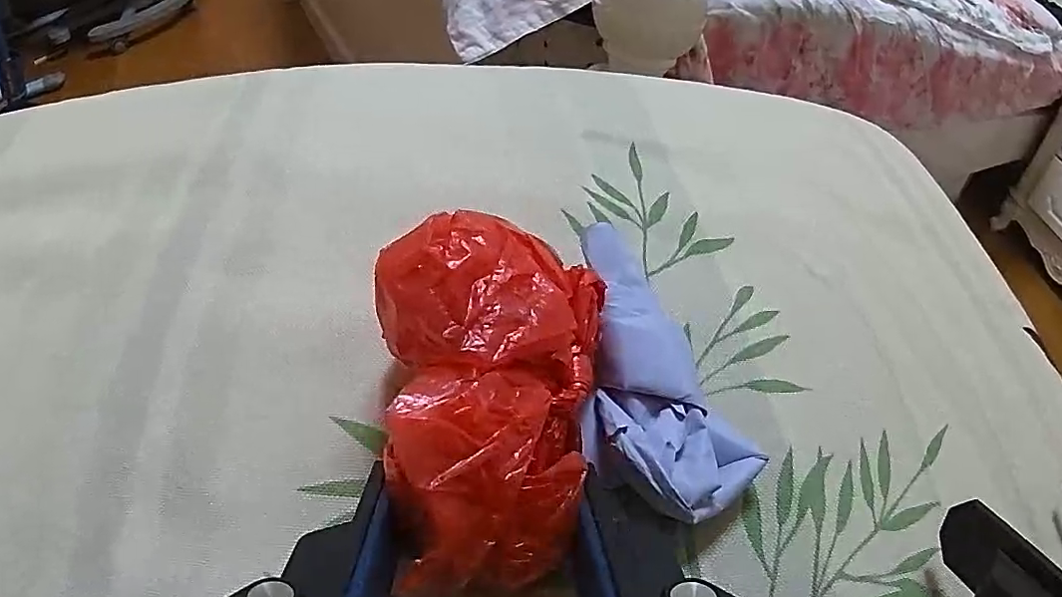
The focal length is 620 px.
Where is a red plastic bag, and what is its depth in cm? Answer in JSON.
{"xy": [497, 328], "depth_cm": 10.8}
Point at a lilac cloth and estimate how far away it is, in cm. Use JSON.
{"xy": [669, 445], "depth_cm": 11.7}
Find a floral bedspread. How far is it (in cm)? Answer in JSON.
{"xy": [852, 4], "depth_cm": 54.5}
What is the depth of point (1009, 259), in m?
1.255
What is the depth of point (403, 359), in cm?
11.3
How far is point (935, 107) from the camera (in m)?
0.751
